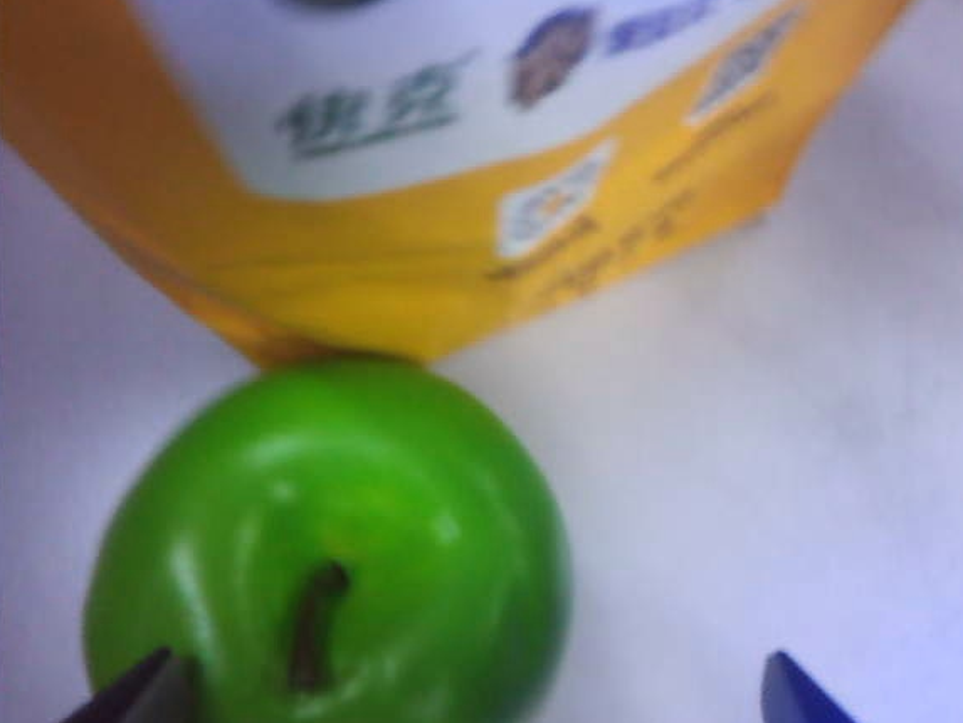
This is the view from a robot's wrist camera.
Relative to the gripper, the apple is on the left.
Along the camera's viewing axis, the apple is 4.4 inches out.
